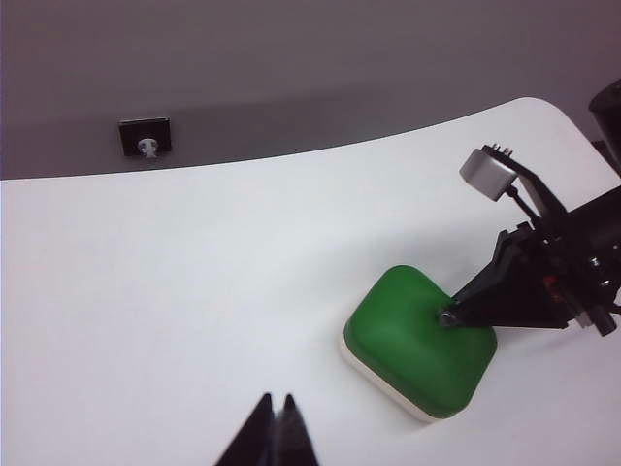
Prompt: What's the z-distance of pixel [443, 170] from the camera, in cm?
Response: 50.5 centimetres

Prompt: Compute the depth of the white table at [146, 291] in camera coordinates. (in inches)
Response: 14.0 inches

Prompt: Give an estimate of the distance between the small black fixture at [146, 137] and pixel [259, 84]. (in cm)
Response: 23.6 centimetres

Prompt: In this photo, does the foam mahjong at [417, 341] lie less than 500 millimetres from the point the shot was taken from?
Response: yes

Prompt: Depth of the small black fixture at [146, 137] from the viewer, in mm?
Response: 831 millimetres

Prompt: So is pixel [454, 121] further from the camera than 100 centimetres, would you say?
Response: no

